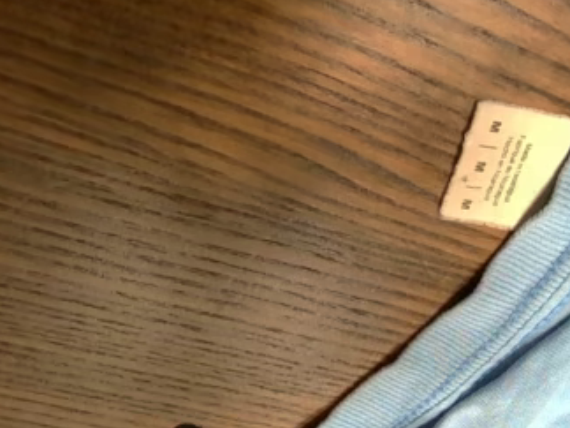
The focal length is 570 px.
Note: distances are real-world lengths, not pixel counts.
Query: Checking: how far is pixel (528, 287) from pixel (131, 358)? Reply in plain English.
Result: distance from pixel (528, 287) to pixel (131, 358) is roughly 9.6 cm
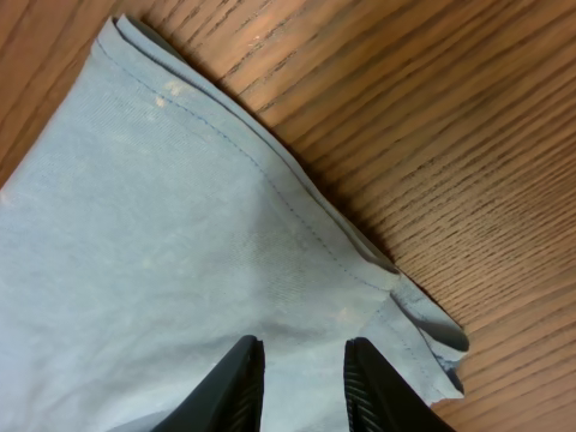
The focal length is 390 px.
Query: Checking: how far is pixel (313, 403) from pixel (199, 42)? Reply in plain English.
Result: distance from pixel (313, 403) to pixel (199, 42) is roughly 18.9 cm
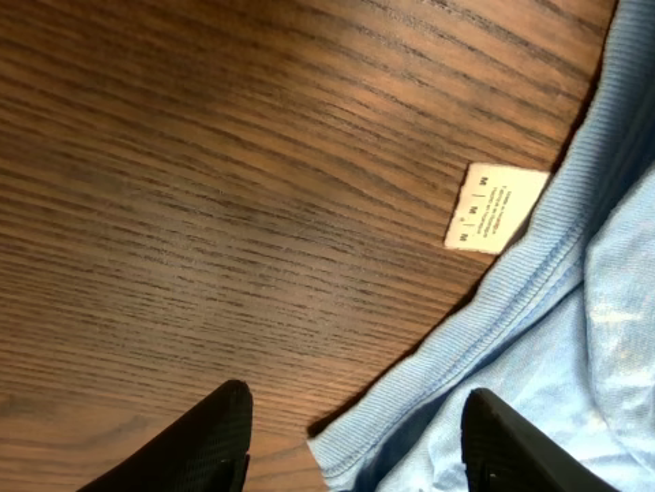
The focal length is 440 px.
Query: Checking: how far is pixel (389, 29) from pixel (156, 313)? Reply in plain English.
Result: distance from pixel (389, 29) to pixel (156, 313) is roughly 10.1 cm
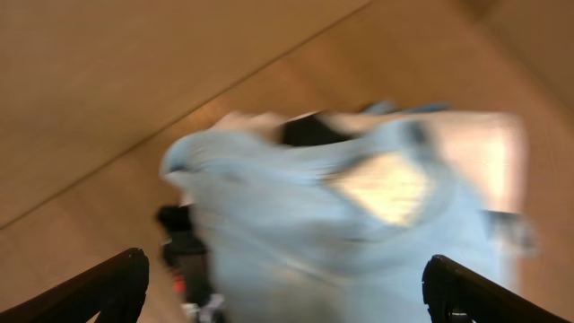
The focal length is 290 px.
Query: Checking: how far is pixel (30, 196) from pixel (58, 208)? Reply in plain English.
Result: distance from pixel (30, 196) to pixel (58, 208) is roughly 2.4 cm
